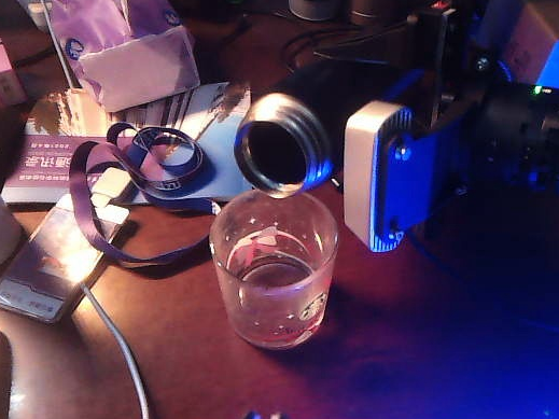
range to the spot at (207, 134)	467 mm
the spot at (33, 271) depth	379 mm
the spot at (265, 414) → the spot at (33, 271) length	204 mm
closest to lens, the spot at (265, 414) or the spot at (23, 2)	The spot at (265, 414)
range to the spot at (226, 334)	353 mm
